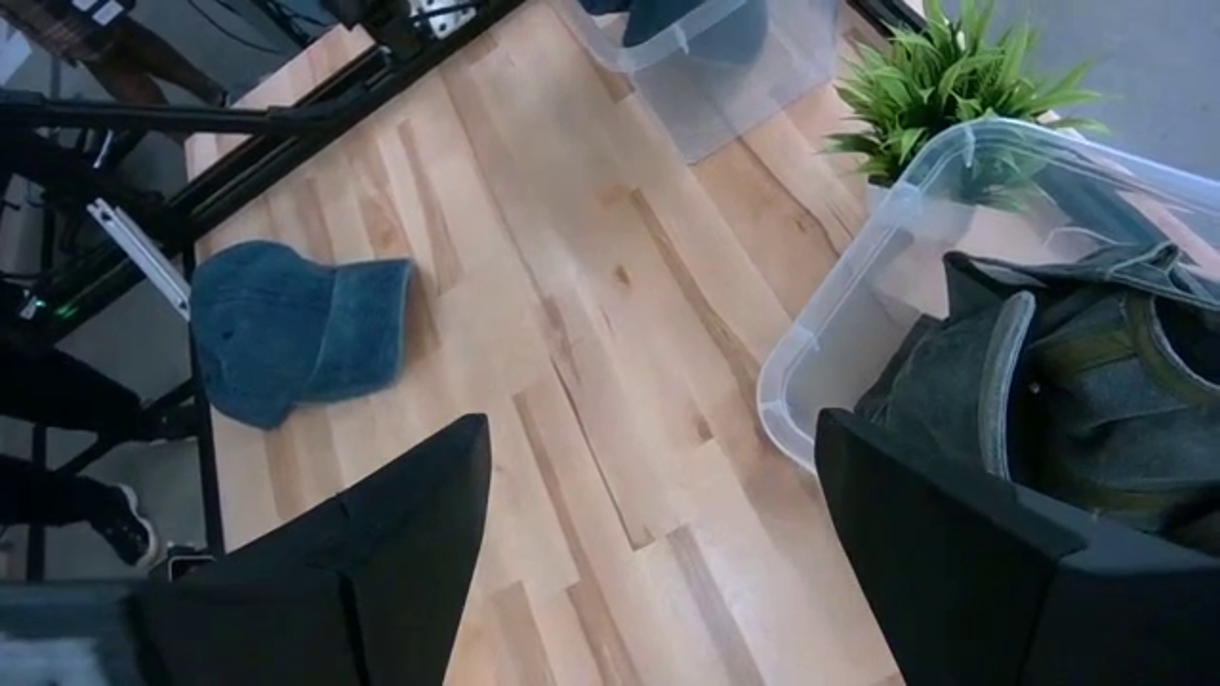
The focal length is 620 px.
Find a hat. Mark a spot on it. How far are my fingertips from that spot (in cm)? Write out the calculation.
Where the fingertips would meet: pixel (664, 447), depth ~ 10.9 cm
Hat: pixel (294, 317), depth ~ 54.1 cm
Ahead = object depth - fingertip depth = 54.1 - 10.9 = 43.2 cm
Right of the fingertips ~ -28.1 cm
Down from the fingertips ~ -4.0 cm
Straight-line distance = sqrt(ahead**2 + right**2 + down**2) = sqrt(43.2**2 + (-28.1)**2 + (-4.0)**2) = 51.7 cm
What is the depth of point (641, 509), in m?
0.446
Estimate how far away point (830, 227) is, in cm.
46.6
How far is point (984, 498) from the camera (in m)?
0.074
